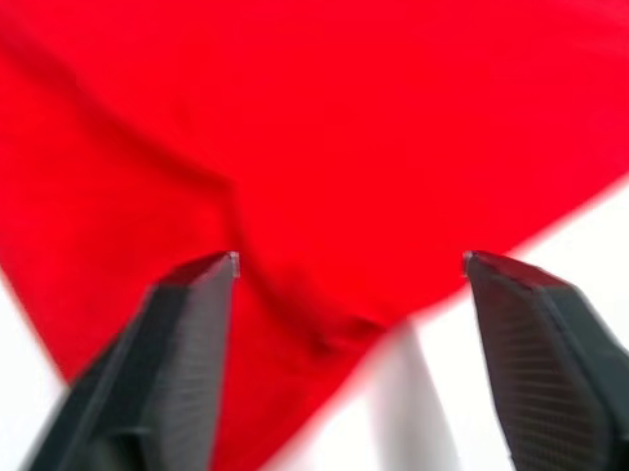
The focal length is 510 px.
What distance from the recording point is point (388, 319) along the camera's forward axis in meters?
0.126

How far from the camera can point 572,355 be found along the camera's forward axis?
0.208ft

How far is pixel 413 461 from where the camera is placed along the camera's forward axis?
4.35 inches

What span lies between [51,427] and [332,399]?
0.066m

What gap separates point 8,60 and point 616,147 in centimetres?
22.3

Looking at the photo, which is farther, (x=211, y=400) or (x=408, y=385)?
(x=408, y=385)

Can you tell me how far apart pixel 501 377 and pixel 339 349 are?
1.71 inches

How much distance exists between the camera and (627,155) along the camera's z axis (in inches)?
6.37

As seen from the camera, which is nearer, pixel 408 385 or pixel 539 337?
pixel 539 337

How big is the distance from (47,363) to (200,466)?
0.228 feet

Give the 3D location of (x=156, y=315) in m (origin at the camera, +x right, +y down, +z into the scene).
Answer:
(-0.022, 0.011, 0.071)

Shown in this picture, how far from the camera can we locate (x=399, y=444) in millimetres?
112

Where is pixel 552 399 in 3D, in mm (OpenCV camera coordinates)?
(32, 22, 67)

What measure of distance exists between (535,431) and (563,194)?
3.97 inches

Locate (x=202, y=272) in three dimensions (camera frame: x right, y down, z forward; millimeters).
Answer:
(-19, 6, 86)

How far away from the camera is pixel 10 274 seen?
0.141 metres

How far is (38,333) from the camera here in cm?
13.0

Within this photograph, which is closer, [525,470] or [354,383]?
[525,470]

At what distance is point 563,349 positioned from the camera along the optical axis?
0.065 m

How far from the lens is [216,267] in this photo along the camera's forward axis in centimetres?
9.3
